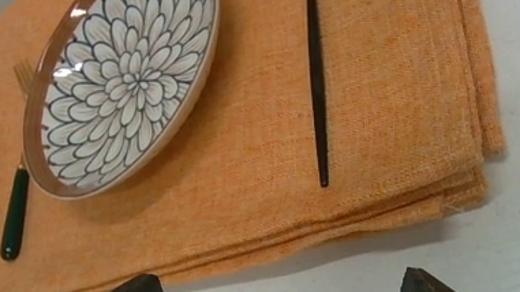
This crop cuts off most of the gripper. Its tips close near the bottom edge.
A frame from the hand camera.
Input: Teleop check — nudging the hand 32 cm forward, would it still be short of the fork at (14, 227)? True or false?
Output: false
Input: How far laterally do the gripper fingers have to travel to be aligned with the patterned plate at (123, 70)?
Output: left: 13.2 cm
Input: Along the line the hand is pointing, how far ahead of the fingertips does the patterned plate at (123, 70) lie?
Output: 27.6 cm
Input: Side offset from my fingertips to the fork at (14, 227)?
Output: left: 23.1 cm
